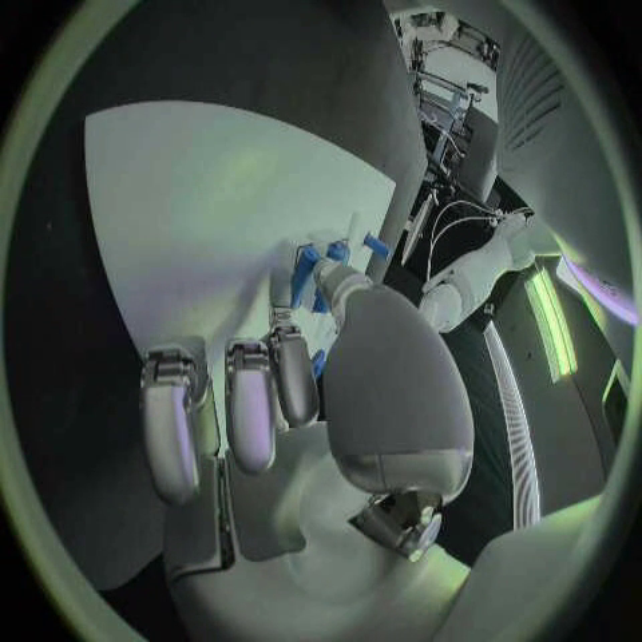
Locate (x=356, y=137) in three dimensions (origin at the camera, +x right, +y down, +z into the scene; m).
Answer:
(0.038, -0.142, 0.136)

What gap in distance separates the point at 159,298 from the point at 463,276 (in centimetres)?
50.1

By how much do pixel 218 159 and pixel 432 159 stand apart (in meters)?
0.914

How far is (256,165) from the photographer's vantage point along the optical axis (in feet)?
0.271

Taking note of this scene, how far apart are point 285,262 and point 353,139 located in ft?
0.381

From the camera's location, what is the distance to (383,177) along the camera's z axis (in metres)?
0.227

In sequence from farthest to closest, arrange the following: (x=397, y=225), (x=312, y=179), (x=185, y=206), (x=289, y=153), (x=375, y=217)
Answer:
(x=397, y=225)
(x=375, y=217)
(x=312, y=179)
(x=289, y=153)
(x=185, y=206)

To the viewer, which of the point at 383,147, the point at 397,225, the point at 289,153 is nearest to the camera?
the point at 289,153

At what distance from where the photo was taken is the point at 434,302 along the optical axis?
340mm

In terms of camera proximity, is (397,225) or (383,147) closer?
(383,147)

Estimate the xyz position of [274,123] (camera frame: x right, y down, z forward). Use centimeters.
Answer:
(-2.4, -9.0, 7.7)

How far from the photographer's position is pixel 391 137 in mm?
188

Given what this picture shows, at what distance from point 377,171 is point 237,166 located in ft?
0.672

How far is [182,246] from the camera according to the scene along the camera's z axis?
0.233ft

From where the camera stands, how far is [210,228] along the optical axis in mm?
80

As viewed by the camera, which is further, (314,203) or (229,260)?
(314,203)

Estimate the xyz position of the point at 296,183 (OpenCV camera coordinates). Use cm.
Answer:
(-1.5, -7.8, 11.3)

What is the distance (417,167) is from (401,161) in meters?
0.205

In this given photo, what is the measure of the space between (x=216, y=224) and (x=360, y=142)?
155 mm

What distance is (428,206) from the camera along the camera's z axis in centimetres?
132.5

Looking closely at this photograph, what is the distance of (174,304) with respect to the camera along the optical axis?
0.261 ft

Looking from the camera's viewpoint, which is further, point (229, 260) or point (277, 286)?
point (277, 286)

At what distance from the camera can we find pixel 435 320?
0.335 metres
